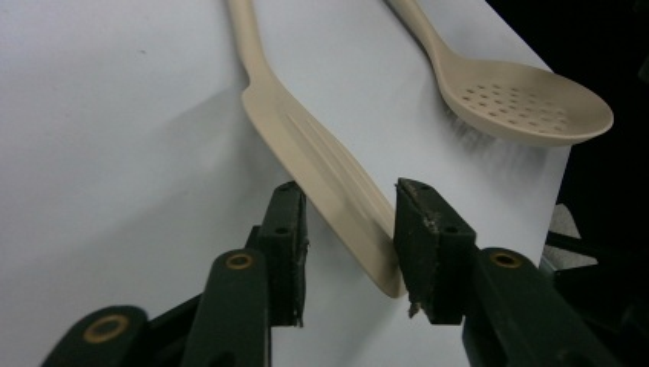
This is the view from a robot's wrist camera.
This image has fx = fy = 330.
i need the depth for point column 322, row 80
=> 18.9 cm
Estimate how far from the lens point column 360, row 243 is.
=> 9.8 cm
From where this photo was taken, how far away is point column 559, row 158?
=> 28.1 cm
Which one's further back, point column 409, row 194 or point column 207, row 45?
=> point column 207, row 45
